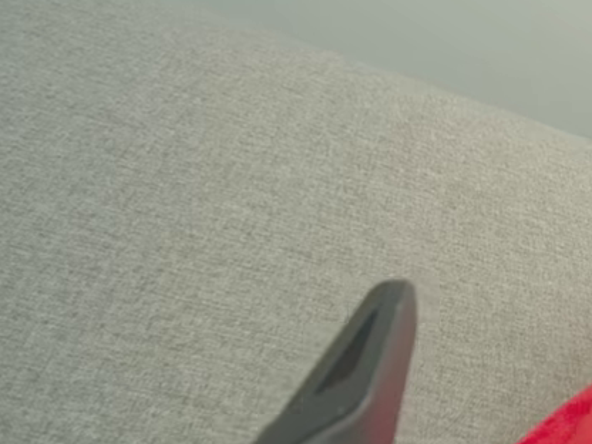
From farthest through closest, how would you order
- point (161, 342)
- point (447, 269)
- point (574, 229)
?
point (574, 229) → point (447, 269) → point (161, 342)

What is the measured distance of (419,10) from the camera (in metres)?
0.642

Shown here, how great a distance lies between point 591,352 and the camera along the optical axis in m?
0.226

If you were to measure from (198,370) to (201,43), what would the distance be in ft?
0.638

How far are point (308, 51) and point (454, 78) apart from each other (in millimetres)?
329

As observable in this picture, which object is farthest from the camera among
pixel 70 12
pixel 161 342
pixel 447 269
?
pixel 70 12

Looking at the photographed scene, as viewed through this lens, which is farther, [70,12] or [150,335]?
[70,12]

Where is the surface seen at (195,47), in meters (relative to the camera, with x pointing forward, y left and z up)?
(0.346, 0.042, 0.078)

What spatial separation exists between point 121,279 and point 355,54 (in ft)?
1.637

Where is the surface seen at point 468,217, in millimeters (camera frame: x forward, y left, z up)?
(277, -69, 3)

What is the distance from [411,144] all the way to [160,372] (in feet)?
0.538

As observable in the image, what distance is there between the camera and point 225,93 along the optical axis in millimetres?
317

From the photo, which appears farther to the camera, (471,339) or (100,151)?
(100,151)

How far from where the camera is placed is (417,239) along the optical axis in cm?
25.8

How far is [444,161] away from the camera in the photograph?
310 millimetres

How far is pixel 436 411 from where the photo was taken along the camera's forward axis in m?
0.198

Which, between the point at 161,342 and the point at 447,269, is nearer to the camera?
the point at 161,342

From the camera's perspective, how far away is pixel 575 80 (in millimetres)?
647

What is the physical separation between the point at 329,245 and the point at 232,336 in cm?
5.3

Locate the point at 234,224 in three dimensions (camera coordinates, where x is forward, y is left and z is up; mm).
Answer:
(248, 19, -1)

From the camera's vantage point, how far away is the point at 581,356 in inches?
8.83

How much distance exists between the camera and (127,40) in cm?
33.7

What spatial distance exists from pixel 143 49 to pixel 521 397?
0.724 ft
